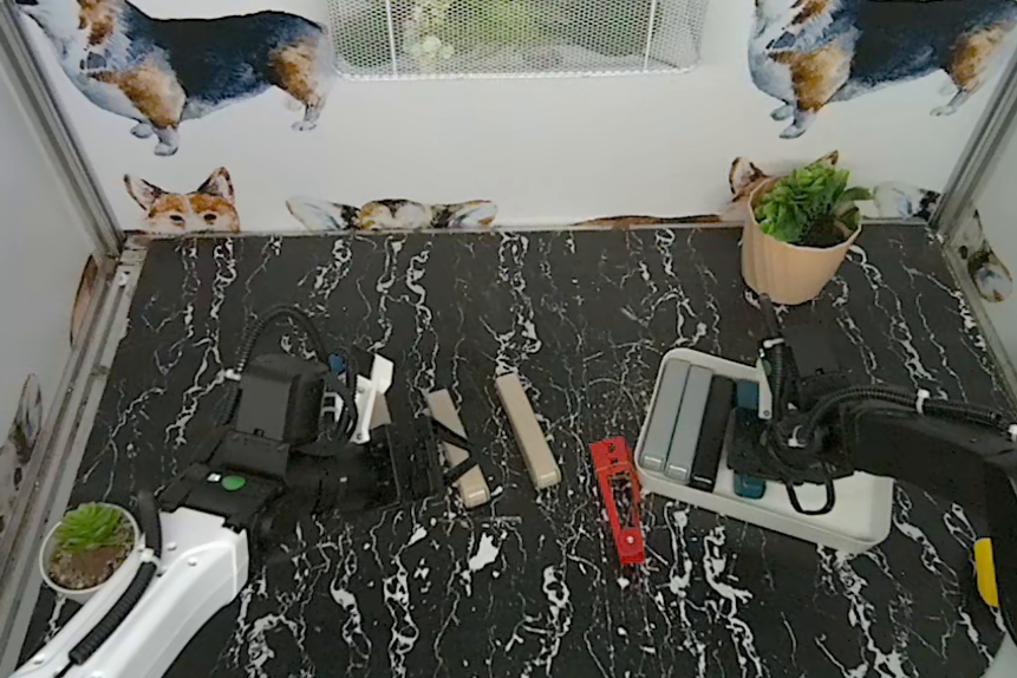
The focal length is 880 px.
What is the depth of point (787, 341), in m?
0.802
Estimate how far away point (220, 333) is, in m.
1.135
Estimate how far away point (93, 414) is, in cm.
106.9
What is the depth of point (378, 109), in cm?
113.8
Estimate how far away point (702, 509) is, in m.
0.963
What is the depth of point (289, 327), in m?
1.136
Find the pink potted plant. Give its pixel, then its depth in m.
(802, 222), 1.068 m
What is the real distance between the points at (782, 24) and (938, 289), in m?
0.420
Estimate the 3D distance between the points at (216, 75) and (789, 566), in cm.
87.1
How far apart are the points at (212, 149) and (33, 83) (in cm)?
21.6
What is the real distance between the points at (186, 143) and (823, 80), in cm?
82.4
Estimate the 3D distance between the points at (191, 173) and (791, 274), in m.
0.795
